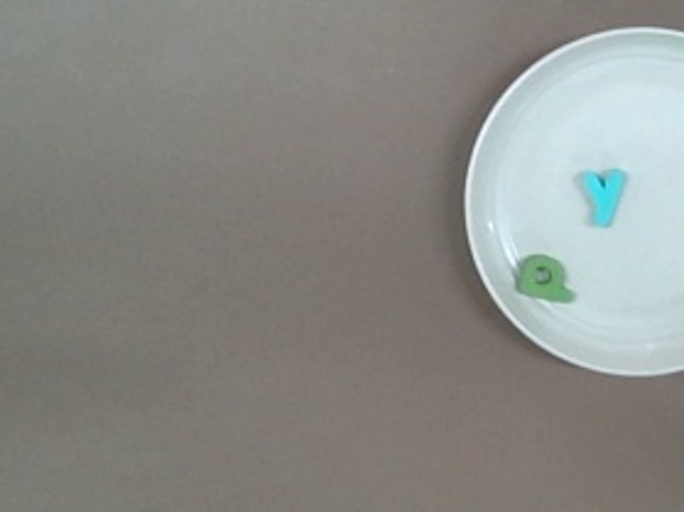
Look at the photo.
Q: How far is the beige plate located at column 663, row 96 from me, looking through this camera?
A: Its depth is about 51.8 cm.
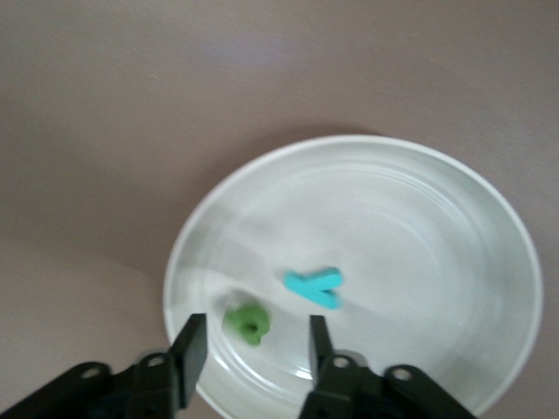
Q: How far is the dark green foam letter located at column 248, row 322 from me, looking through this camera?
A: Its depth is about 20.3 cm.
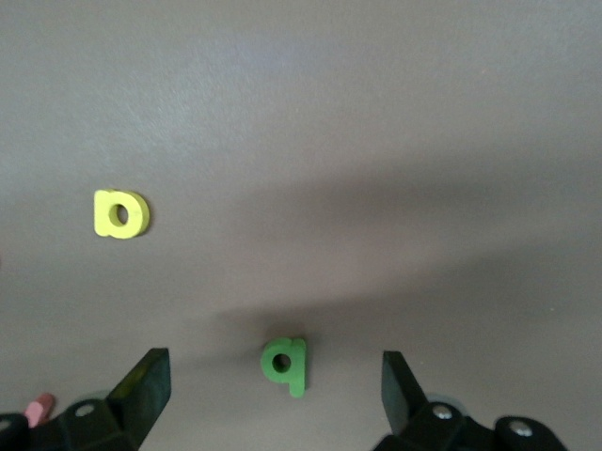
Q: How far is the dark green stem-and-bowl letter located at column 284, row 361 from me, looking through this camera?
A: Its depth is about 20.4 cm.
